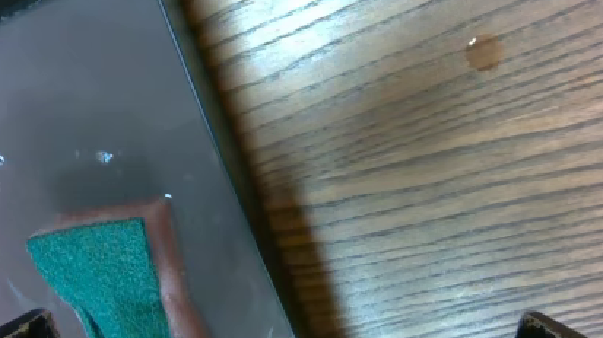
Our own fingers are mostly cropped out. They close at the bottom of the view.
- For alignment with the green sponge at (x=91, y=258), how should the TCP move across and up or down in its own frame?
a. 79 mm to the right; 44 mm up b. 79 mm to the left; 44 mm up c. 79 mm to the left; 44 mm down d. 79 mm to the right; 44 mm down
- c
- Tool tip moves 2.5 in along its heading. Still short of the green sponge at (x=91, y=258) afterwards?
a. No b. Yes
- b
